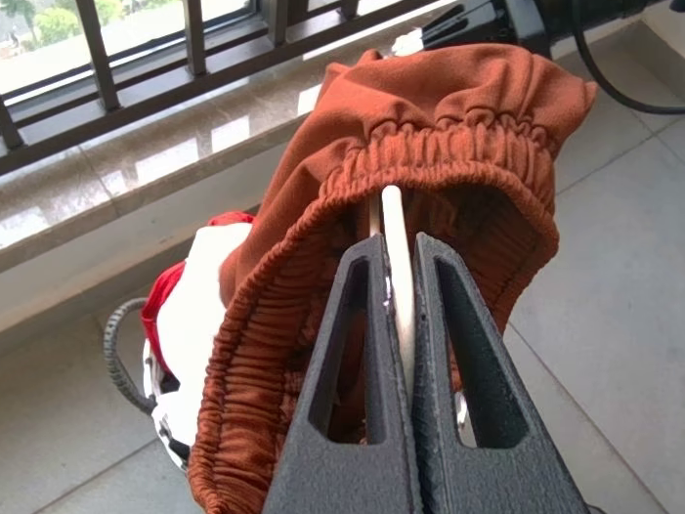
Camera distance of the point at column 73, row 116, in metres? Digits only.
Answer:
0.837
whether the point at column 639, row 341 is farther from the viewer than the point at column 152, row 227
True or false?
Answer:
true
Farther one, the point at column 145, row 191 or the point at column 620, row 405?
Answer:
point at column 620, row 405
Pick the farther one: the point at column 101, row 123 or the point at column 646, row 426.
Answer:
point at column 646, row 426
